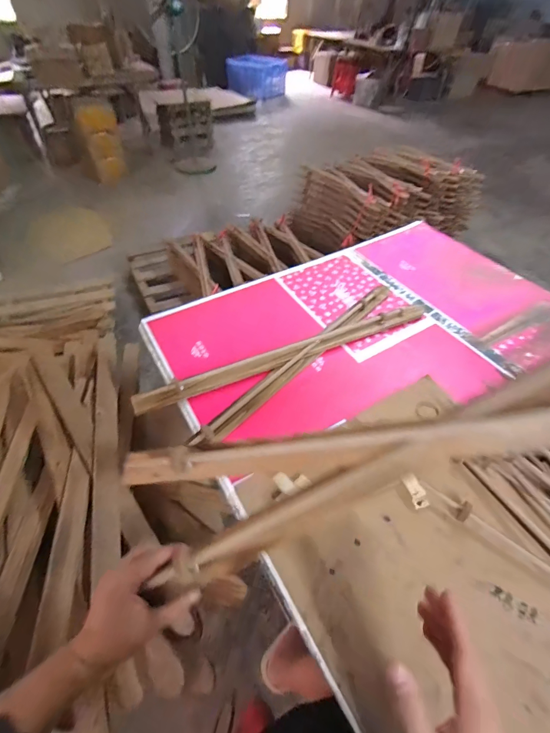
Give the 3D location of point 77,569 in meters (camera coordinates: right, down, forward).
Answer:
(-0.345, 0.355, 0.575)

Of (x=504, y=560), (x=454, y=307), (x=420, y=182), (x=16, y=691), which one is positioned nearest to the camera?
(x=16, y=691)

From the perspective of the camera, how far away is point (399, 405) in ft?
2.244

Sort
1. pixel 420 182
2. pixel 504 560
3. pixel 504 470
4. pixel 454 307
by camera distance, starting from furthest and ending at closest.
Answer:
1. pixel 420 182
2. pixel 454 307
3. pixel 504 470
4. pixel 504 560

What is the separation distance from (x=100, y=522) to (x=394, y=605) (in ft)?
1.756

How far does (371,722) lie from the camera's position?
0.403m

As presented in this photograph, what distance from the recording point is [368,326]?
84.0 cm

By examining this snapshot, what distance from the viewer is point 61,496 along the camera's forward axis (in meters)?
0.665

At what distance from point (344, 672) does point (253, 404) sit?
0.447 metres

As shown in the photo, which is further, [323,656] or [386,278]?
[386,278]

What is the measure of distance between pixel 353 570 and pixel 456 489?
233 millimetres

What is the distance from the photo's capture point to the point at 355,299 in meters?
0.938

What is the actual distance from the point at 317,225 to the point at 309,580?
174.5 centimetres

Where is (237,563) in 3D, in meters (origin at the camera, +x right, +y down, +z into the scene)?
(-0.045, 0.238, 0.397)

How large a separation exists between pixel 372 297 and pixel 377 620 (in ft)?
2.354

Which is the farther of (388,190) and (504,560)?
(388,190)

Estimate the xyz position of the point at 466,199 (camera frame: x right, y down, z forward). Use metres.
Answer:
(0.960, -0.839, 1.647)

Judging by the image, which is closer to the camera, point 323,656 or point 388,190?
point 323,656

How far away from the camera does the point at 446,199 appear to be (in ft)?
5.308

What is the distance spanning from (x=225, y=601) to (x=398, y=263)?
991 millimetres

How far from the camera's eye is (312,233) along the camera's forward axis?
184.5cm

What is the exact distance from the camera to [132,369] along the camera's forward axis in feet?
3.200

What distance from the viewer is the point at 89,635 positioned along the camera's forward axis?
369 millimetres
